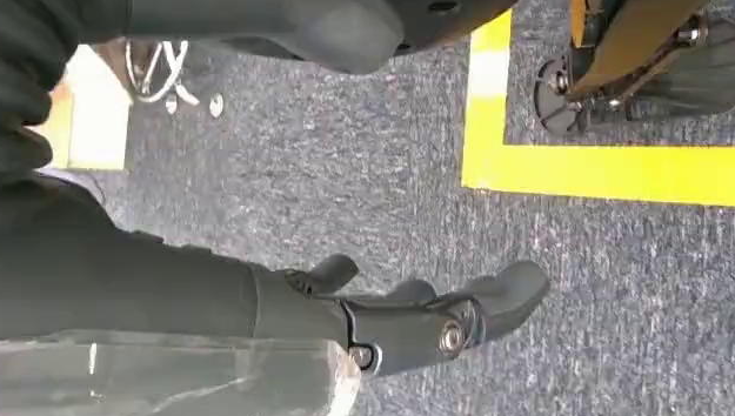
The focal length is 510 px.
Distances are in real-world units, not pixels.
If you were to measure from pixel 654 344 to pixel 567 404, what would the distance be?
12.5 centimetres

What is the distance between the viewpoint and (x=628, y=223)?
531mm

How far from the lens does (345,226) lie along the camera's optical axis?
32.61 inches

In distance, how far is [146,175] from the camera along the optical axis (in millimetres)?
1323

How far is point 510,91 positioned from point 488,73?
0.04 metres

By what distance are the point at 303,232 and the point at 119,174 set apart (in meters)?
0.79

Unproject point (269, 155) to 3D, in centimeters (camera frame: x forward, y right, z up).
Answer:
(97.2, -18.1, 9.9)

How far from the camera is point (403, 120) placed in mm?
753

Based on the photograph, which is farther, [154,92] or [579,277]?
[154,92]

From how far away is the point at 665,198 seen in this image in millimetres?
507

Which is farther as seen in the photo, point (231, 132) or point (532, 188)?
point (231, 132)

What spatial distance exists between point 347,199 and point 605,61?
1.717ft

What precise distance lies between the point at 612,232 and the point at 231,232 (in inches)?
29.32

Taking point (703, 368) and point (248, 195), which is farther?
point (248, 195)

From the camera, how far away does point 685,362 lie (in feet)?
1.61

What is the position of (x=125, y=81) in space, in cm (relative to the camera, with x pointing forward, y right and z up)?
(134.9, -62.2, 32.8)

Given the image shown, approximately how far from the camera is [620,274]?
0.54 m

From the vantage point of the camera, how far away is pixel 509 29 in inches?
25.08

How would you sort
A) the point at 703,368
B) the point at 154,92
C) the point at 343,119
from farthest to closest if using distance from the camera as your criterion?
the point at 154,92 → the point at 343,119 → the point at 703,368

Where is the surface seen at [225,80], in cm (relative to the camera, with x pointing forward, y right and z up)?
(109.1, -29.8, 27.0)

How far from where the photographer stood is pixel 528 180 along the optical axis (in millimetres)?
612

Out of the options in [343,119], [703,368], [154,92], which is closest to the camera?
[703,368]

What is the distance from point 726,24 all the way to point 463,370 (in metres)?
0.50
